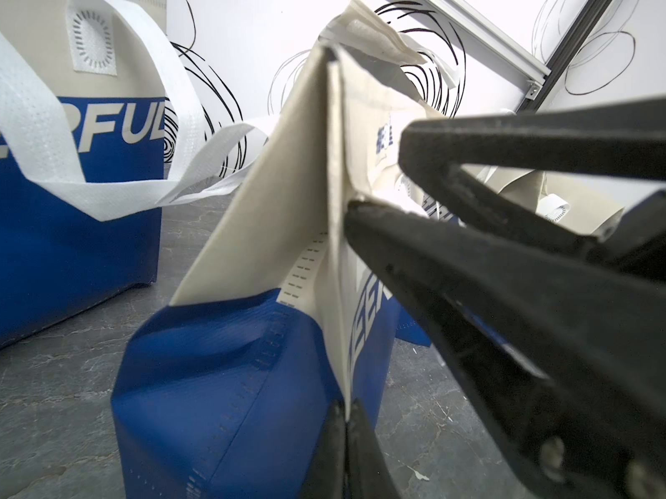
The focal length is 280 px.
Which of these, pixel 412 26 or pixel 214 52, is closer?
pixel 214 52

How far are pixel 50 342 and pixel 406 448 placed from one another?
336 millimetres

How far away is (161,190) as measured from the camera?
0.540ft

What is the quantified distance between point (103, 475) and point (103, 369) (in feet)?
0.255

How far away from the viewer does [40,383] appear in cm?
21.9

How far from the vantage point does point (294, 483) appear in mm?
109

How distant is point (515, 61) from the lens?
1.946 feet

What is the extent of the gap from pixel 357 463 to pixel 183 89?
194 millimetres

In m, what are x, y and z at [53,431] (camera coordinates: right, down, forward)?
(-0.194, 0.119, 0.201)

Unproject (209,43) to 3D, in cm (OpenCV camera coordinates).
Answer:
(-21.1, -33.1, 49.0)

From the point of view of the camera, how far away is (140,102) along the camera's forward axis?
0.207 meters

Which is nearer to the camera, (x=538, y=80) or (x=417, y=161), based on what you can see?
(x=417, y=161)

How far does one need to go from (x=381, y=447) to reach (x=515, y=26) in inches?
30.68

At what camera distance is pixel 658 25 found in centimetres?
49.6

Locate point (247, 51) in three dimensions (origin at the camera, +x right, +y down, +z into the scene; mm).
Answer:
(-151, -331, 510)

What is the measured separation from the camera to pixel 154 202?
0.167m

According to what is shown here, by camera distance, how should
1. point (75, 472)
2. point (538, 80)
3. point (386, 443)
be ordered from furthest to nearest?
point (538, 80)
point (386, 443)
point (75, 472)

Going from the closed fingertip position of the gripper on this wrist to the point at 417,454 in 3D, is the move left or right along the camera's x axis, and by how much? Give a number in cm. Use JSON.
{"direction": "right", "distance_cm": 8.3}

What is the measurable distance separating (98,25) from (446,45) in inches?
24.55

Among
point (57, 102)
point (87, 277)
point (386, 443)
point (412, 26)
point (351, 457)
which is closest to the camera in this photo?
point (351, 457)

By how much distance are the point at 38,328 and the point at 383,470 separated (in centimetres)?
28.4

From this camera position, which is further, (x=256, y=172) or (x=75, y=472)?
(x=75, y=472)

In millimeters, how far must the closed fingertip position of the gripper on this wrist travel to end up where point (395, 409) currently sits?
255

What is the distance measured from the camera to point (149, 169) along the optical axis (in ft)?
0.784

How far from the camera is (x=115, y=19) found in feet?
0.568

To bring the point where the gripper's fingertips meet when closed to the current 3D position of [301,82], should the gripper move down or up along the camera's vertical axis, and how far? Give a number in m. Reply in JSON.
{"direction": "up", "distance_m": 0.085}

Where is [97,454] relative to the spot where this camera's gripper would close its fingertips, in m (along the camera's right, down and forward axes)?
(-0.168, 0.083, 0.105)
